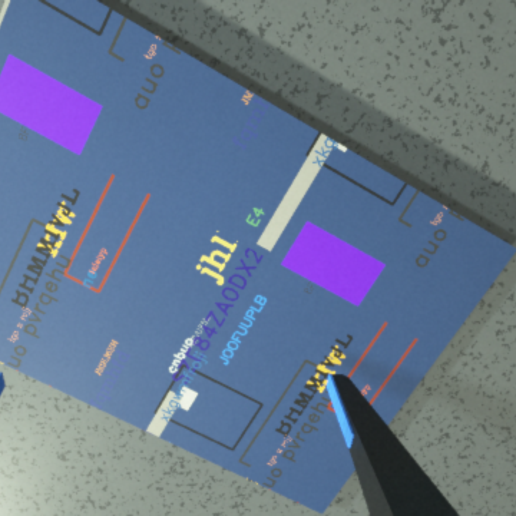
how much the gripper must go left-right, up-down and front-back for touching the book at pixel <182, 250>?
right by 0.2 centimetres, up by 0.2 centimetres, forward by 8.4 centimetres

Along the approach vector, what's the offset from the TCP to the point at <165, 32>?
11.7 centimetres

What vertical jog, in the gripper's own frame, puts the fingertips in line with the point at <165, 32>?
up by 9.1 centimetres

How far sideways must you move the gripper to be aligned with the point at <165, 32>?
left by 0.4 centimetres

